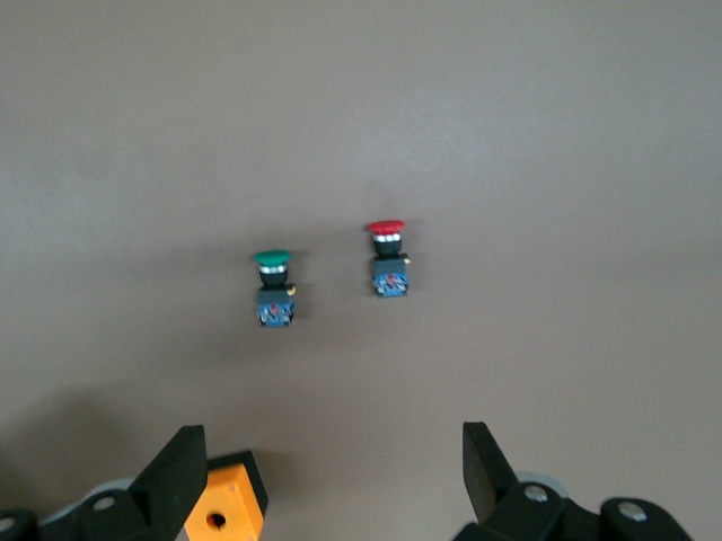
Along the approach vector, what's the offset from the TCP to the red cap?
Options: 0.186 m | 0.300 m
0.300 m
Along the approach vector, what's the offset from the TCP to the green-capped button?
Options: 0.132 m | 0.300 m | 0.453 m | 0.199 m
0.300 m
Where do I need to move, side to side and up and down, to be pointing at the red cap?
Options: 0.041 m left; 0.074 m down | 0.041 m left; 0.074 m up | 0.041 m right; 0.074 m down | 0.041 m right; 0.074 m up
0.041 m right; 0.074 m up
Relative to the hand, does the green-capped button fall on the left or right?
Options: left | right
left
